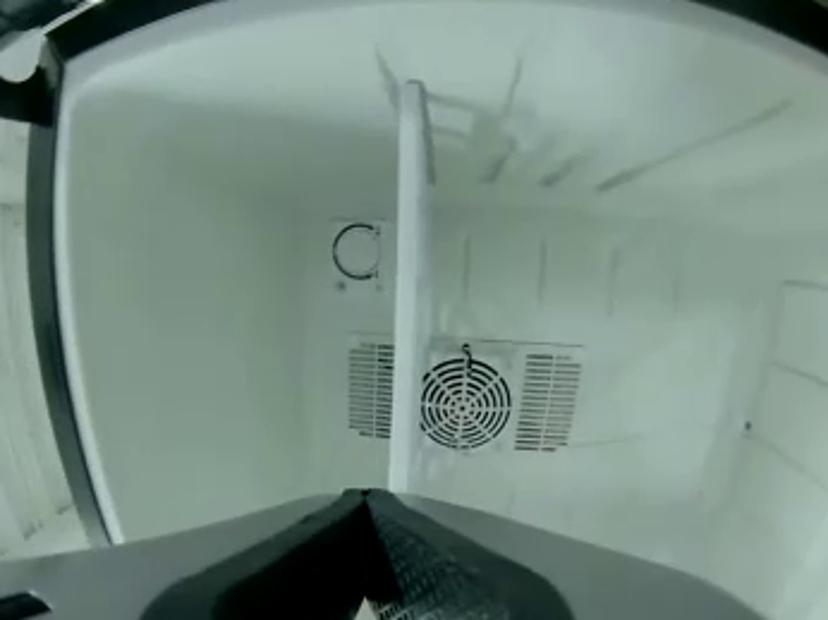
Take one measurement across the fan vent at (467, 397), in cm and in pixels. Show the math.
Real span ≈ 8.4 cm
Opposite edges: (428, 438), (497, 368)
Apparent span = √((497 − 428)² + (438 − 368)²) = 98 px
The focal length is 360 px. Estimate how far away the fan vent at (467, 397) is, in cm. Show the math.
Depth = focal length × real span ÷ apparent span = 360 × 8.4 ÷ 98 = 30.9 cm
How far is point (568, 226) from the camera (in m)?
0.26
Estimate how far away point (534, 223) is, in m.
0.26
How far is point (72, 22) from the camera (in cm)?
7.0
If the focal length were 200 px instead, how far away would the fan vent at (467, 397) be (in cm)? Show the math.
Depth = focal length × real span ÷ apparent span = 200 × 8.4 ÷ 98 = 17.1 cm
